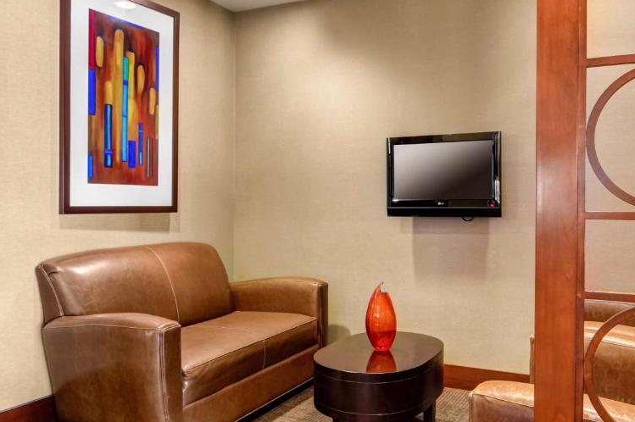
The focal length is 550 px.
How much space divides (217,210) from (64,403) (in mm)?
1813

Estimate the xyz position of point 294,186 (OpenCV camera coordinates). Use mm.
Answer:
(-172, -191, 4171)

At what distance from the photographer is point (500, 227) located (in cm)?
344

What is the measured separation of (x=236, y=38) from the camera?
441 centimetres

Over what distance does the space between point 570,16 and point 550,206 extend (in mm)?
451

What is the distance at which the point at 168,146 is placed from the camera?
3712mm

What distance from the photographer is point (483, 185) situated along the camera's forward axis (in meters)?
3.38

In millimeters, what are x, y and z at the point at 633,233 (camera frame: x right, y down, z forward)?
(1789, 127, 3040)

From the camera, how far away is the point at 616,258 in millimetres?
3102

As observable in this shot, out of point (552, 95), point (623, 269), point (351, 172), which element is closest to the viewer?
point (552, 95)

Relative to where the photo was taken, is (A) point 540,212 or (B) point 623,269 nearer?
(A) point 540,212

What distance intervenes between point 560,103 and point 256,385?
2.30 meters

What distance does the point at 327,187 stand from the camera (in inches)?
159

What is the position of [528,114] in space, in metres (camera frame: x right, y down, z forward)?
(1.31, -0.60, 3.35)

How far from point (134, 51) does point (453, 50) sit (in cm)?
204

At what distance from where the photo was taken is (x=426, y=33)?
3.67 m

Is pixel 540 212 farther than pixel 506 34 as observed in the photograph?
No

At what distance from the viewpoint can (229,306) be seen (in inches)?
151

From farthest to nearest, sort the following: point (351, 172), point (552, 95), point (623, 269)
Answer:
point (351, 172) → point (623, 269) → point (552, 95)

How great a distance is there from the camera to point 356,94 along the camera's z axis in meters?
3.92

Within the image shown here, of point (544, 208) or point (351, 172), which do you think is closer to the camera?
point (544, 208)

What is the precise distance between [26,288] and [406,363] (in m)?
1.96

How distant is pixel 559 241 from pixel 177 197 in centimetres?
299
